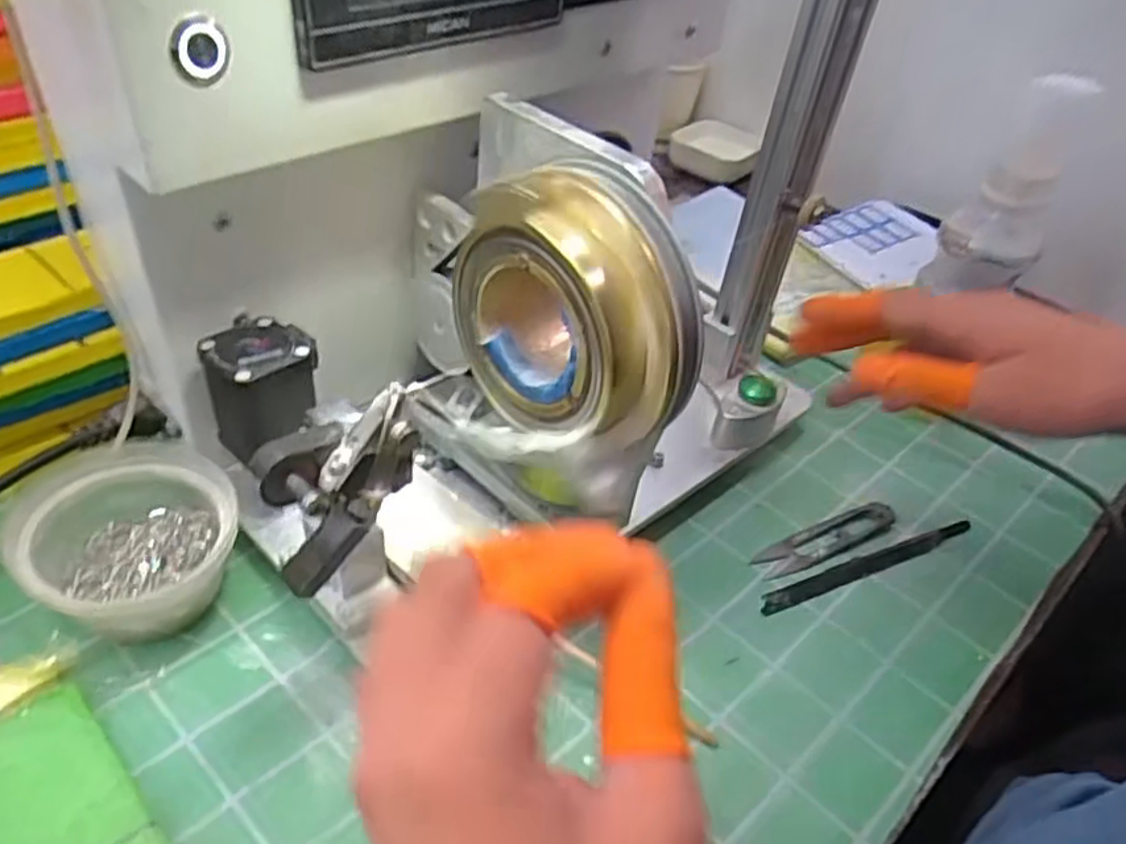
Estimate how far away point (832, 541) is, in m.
0.471
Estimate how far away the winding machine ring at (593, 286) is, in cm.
33.6
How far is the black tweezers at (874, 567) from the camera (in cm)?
46.1
